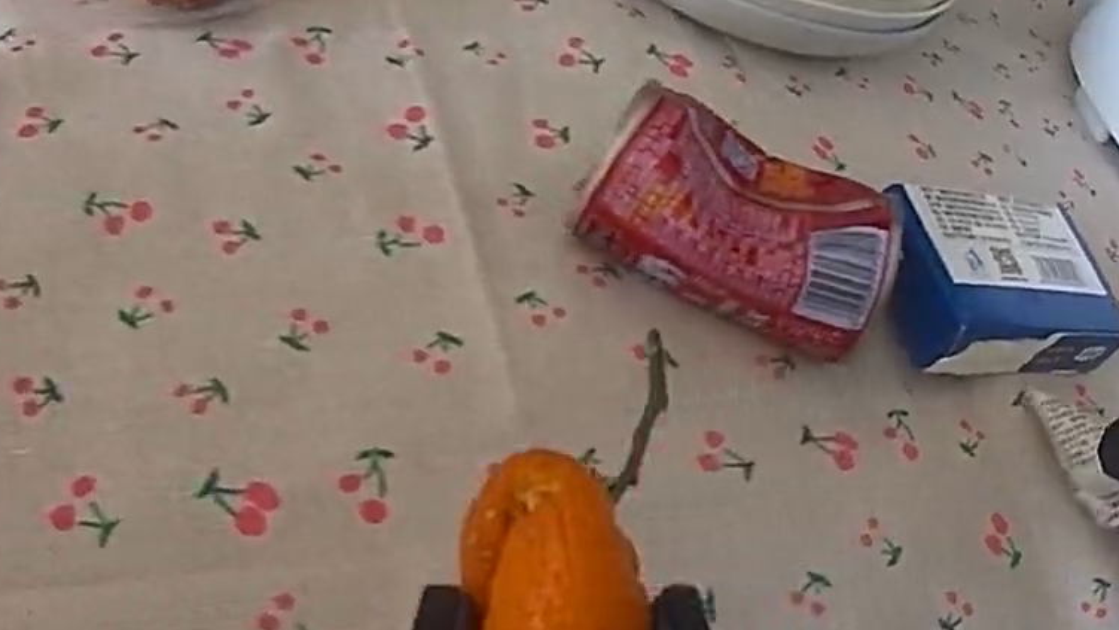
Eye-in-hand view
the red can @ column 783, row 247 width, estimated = 7.9 centimetres
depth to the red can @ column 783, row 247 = 23.0 centimetres
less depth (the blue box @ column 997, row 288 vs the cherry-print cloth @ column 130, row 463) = the cherry-print cloth
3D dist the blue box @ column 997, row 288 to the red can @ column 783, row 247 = 8.1 centimetres
